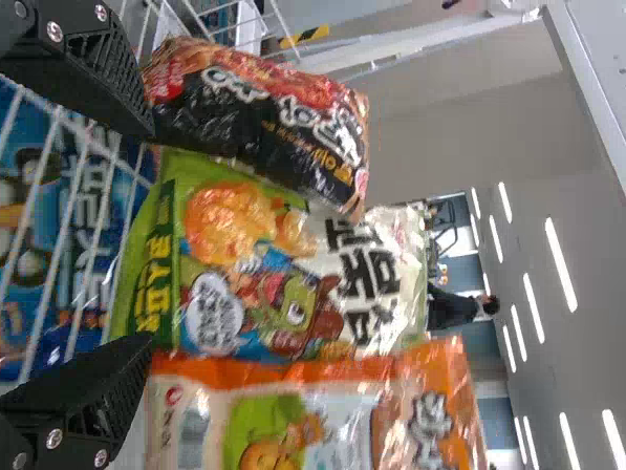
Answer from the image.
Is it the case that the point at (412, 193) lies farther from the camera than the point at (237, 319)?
yes
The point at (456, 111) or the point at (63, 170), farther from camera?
Looks like the point at (456, 111).
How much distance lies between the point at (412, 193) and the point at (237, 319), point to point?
Estimated: 214.3 cm.
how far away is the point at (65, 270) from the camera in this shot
Estimated at 31.3 cm.
